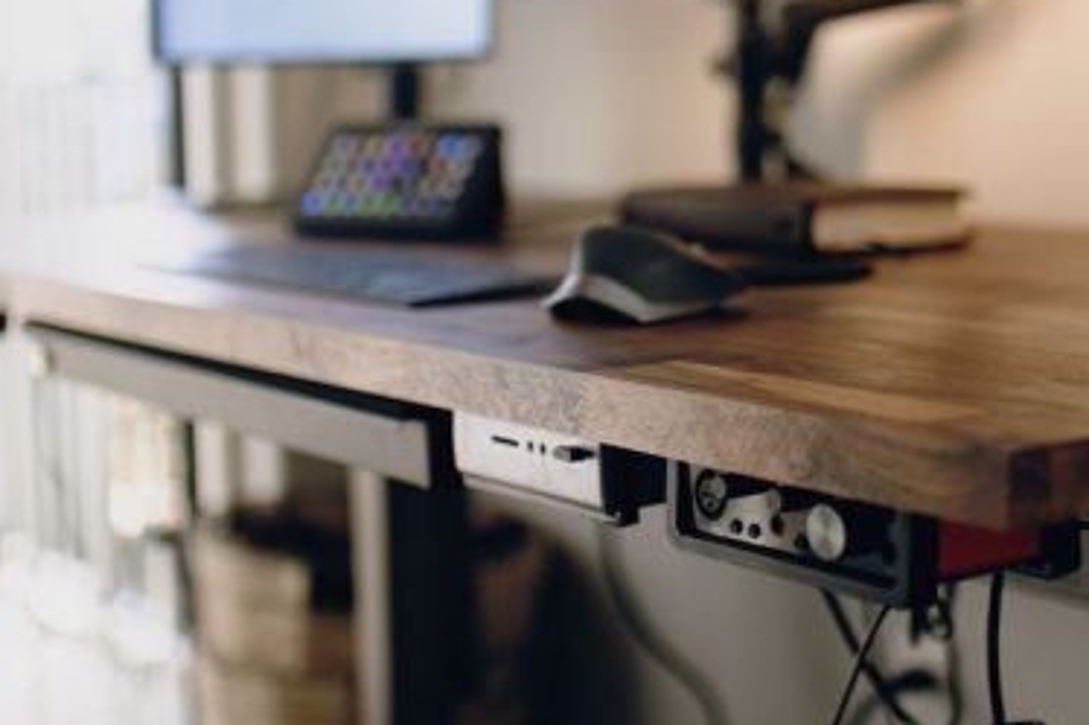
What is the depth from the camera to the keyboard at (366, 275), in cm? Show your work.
Opposite edges: (184, 260), (553, 290)
True size parallel to the image plane ≈ 24.5 cm
Size in the image = sqrt((553 - 184)^2 + (290 - 260)^2) = 370 px
Focal length ≈ 1880 px
Depth = focal length * true size / size in the image = 1880 * 24.5 / 370 = 124.5 cm
